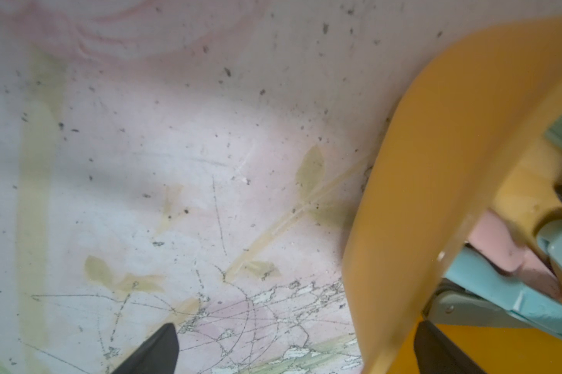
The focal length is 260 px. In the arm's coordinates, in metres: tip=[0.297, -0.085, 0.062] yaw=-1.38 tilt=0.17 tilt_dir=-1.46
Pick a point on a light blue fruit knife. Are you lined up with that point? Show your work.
Light blue fruit knife: at (470, 272)
Spot straight below the gripper: (283, 248)
Offset right in the image ≈ 0.095 m
Offset up in the image ≈ -0.009 m
Image right, in the arm's axes = (cos(yaw), sin(yaw)) = (cos(-1.38), sin(-1.38)) = (0.190, -0.982)
Image up, in the arm's axes = (-sin(yaw), cos(yaw)) = (0.982, 0.190)
Move = offset right * image right + offset up * image up = 0.095 * (0.190, -0.982) + (-0.009) * (0.982, 0.190) = (0.009, -0.095) m
Target = tip + move = (0.297, -0.085) + (0.009, -0.095) = (0.306, -0.180) m
Length of the move = sqrt(0.009^2 + (-0.095)^2) = 0.095 m
Lined up (within 0.02 m)? 0.095 >= 0.02, so no
